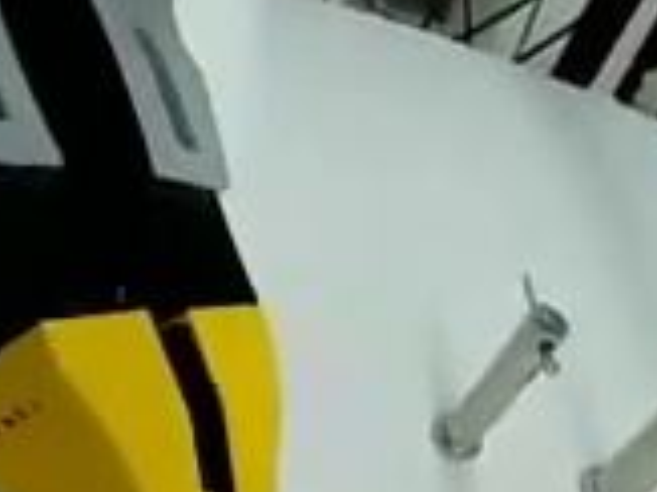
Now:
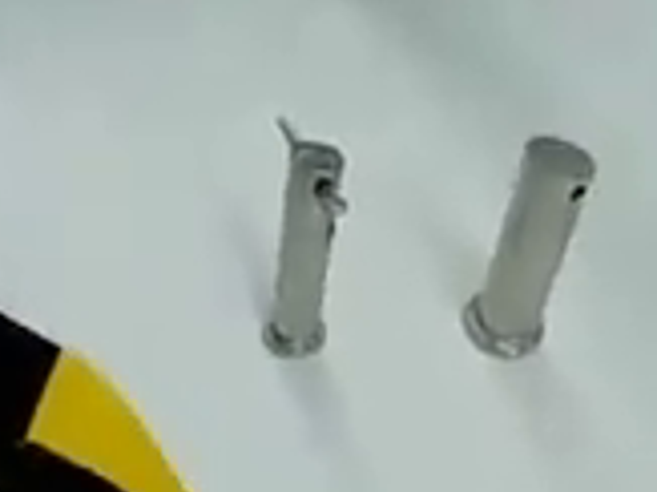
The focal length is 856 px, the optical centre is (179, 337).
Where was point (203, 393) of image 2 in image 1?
[378, 460]
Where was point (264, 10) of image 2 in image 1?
[491, 140]
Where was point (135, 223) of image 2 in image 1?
[354, 293]
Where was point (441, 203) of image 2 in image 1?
[589, 376]
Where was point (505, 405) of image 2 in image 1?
out of view
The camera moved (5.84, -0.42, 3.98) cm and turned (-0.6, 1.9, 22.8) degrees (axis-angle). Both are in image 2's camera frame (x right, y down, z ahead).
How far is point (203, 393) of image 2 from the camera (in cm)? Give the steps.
Same point in image 1: (378, 460)
Lens distortion: small
Without the rotation = (378, 460) rotated by (0.6, -1.9, -22.8) degrees = (379, 370)
Disparity in x = 379 − 203 = 176 px
Pixels from centre = 379 − 179 = 200 px
Depth = (focal length × move right − pixels from centre × move ahead) / disparity = (856 × 5.84 − 200 × 3.98) / 176 = (4999.04 − 796) / 176 = 4203.04 / 176 = 23.9 cm
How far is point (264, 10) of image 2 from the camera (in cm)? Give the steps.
Same point in image 1: (491, 140)
Lens distortion: too large to triangulate
Estimated depth ≈ 40.2 cm
